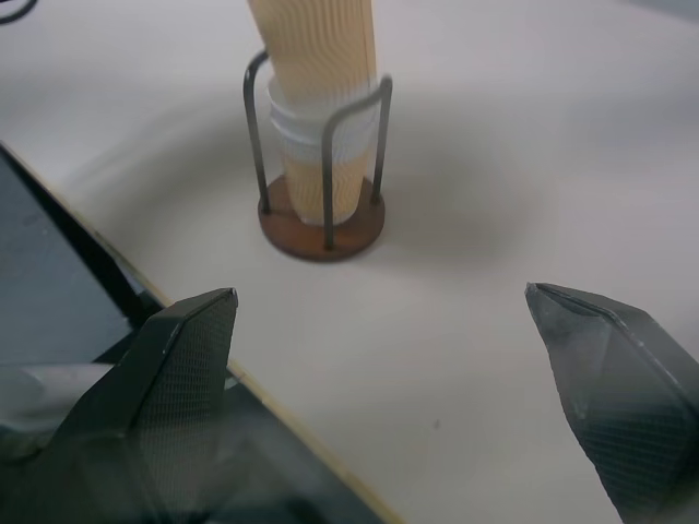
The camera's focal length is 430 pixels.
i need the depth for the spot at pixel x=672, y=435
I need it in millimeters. The camera sees the spot at pixel x=672, y=435 at a depth of 60 mm.
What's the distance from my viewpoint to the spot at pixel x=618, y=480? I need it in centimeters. In this image, the depth of the spot at pixel x=618, y=480 is roughly 7.1 cm.
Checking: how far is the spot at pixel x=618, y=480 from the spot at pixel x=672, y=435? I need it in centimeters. A straight line from the spot at pixel x=618, y=480 to the spot at pixel x=672, y=435 would be 1.6 cm long.
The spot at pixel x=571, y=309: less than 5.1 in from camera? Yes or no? Yes.
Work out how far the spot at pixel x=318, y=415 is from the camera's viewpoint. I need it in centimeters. From where the picture was taken, the spot at pixel x=318, y=415 is about 26.1 cm away.
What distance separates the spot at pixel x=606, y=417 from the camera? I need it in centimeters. The spot at pixel x=606, y=417 lies at roughly 7.3 cm from the camera.
